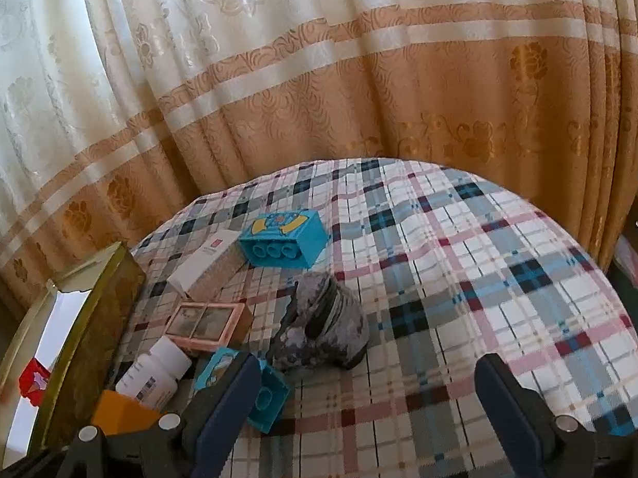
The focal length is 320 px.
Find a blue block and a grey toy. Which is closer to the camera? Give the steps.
Blue block: pixel (292, 239), depth ≈ 24.0 cm
Grey toy: pixel (324, 328), depth ≈ 16.0 cm
Comparison: 16.0 < 24.0
Answer: grey toy
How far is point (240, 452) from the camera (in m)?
0.15
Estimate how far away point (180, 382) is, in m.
0.19
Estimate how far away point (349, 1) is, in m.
0.33
